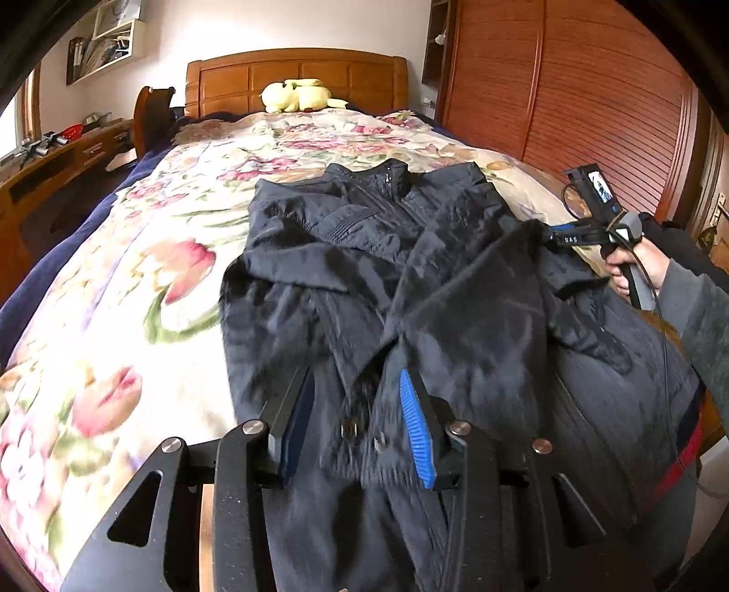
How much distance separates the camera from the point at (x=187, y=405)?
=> Close to 6.6 in.
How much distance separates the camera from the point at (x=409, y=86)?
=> Close to 56.0 in.
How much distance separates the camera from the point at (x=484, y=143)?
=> Close to 42.5 in.
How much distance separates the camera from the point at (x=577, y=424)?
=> Close to 6.0 in.
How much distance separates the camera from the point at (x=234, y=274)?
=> Close to 9.7 in.
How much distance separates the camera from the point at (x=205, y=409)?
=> Close to 6.7 in.
